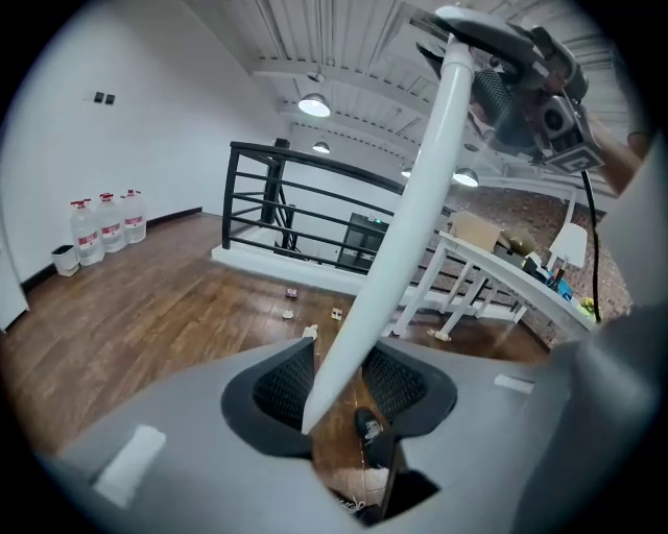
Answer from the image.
The distance from the camera to pixel (x=216, y=233) comes out to 1.69 meters.
Comparing pixel (x=332, y=282) and pixel (x=197, y=205), the smaller distance from the camera belongs to pixel (x=332, y=282).
In this image, the depth of pixel (x=267, y=246) is roughly 1.26 meters.
Of pixel (x=423, y=308) and pixel (x=193, y=290), the shallower in depth is pixel (x=193, y=290).
Looking through the camera, pixel (x=225, y=256) is about 1.22 meters away.
As the crow flies, pixel (x=197, y=205) to pixel (x=225, y=256) is 1.75 meters.
Measured point to point, pixel (x=423, y=308) and pixel (x=193, y=290) are 2.00 meters apart.
